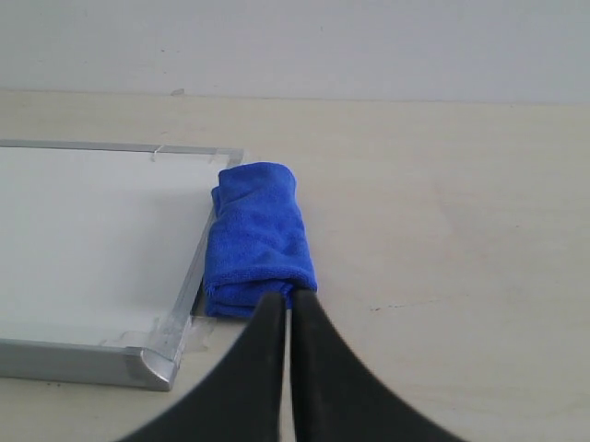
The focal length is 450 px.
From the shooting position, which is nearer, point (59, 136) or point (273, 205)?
point (273, 205)

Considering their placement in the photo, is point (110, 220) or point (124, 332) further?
point (110, 220)

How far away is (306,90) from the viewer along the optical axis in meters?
0.651

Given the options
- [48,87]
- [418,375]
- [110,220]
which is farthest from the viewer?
[48,87]

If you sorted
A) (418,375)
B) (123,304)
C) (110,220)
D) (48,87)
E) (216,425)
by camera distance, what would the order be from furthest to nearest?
1. (48,87)
2. (110,220)
3. (123,304)
4. (418,375)
5. (216,425)

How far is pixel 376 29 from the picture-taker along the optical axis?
59.0cm

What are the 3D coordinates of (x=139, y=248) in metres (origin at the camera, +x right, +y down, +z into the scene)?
(-0.134, 0.040, 0.396)

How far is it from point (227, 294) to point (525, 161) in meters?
0.379

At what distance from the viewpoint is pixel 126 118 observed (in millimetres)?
611

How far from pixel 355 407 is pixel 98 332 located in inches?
11.91

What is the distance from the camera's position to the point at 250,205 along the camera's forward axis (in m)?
0.380

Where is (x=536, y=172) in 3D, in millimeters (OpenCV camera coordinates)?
(262, -31, 495)

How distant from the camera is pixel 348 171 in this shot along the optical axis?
50.0 cm

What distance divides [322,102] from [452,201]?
26.9cm

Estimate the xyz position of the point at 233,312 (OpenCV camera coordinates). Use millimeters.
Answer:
(-44, 81, 330)

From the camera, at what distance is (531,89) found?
0.620m

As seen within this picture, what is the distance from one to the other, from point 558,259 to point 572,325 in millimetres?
72

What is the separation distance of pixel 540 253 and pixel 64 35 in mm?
641

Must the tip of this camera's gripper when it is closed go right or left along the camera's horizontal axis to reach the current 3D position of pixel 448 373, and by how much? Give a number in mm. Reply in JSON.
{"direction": "right", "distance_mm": 102}

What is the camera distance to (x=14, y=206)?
447 millimetres

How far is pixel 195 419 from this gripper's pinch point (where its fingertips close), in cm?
5.8

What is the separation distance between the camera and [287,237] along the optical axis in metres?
0.379

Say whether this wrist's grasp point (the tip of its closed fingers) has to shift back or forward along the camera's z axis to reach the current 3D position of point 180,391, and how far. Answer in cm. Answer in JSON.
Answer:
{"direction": "forward", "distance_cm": 16.9}

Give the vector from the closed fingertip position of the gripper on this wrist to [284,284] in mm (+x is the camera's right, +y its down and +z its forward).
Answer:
(-6, 29, 209)

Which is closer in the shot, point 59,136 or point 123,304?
point 123,304

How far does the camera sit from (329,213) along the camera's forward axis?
1.445 ft

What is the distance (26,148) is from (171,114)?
7.00 inches
